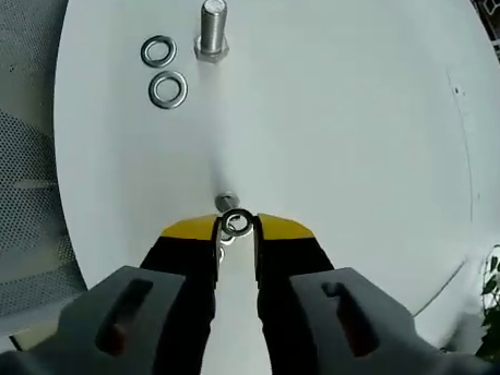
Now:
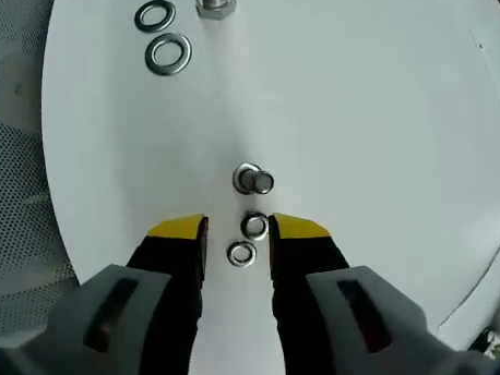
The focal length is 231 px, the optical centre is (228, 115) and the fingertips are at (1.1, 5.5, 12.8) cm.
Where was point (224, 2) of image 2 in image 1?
[219, 50]
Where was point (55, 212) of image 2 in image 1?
[62, 208]
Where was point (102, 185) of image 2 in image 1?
[106, 192]
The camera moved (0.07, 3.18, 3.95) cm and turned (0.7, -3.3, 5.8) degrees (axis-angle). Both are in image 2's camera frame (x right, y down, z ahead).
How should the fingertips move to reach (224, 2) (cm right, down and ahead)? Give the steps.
Same point in image 1: (219, 50)
Lens distortion: too large to triangulate
Depth ≈ 16.6 cm
Right of the camera ≈ -0.3 cm
Down from the camera ≈ -8.9 cm
Offset = (right, down, depth) − fingertips = (-0.3, -8.9, 16.6) − (1.1, 5.5, 12.8) = (-1.4, -14.4, 3.8) cm
Between the fingers? no
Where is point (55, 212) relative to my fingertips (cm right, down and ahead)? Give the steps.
Same point in image 1: (62, 208)
Lens distortion: too large to triangulate
Depth ≈ 13.6 cm
Right of the camera ≈ -14.1 cm
Down from the camera ≈ 7.8 cm
Offset = (right, down, depth) − fingertips = (-14.1, 7.8, 13.6) − (1.1, 5.5, 12.8) = (-15.2, 2.3, 0.8) cm
Between the fingers? no
